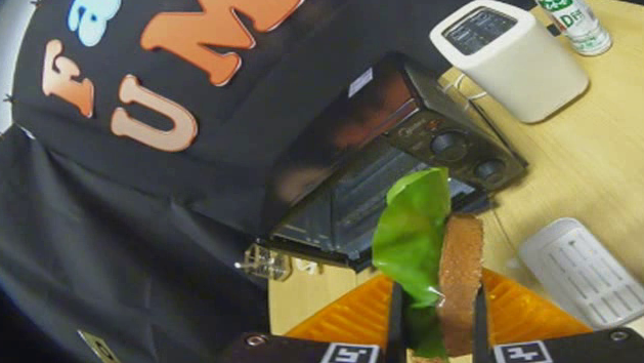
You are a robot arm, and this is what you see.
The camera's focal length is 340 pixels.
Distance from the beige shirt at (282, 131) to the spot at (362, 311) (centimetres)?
I don't see the beige shirt anywhere in the frame.

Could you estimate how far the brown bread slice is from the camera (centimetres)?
11.2cm

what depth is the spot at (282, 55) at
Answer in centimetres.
71.8cm

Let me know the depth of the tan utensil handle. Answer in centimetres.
This photo doesn't show any tan utensil handle.

